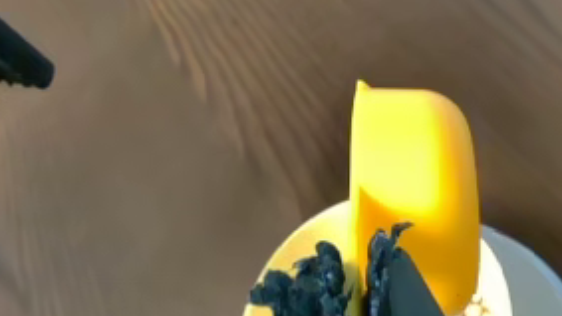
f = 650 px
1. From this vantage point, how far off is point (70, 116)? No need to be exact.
585mm
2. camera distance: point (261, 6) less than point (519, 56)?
No
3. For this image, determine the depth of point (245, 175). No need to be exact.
462mm
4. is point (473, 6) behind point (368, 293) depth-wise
Yes
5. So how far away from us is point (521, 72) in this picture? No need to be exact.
411mm
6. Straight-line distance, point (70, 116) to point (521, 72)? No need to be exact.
385mm
